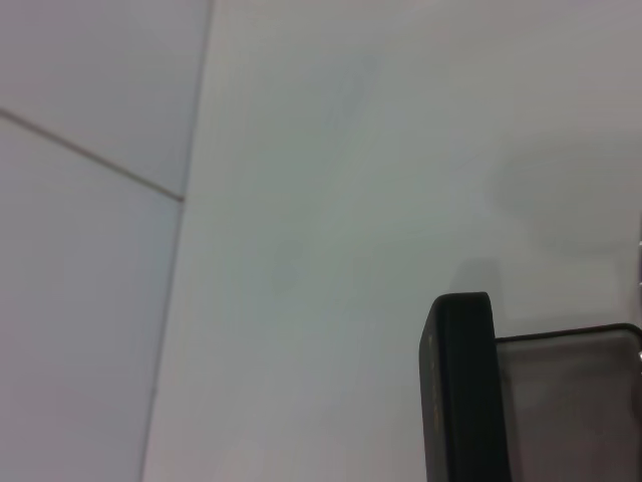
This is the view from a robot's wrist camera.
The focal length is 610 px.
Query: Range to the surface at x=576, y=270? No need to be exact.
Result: 0.25 m.
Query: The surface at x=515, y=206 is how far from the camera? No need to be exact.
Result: 0.28 m.
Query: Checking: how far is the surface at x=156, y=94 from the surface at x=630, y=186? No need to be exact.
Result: 0.33 m.
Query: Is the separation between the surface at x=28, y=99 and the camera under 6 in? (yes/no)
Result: No.
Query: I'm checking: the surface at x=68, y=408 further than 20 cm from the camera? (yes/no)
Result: Yes.
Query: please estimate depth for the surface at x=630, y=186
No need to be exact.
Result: 0.25 m.
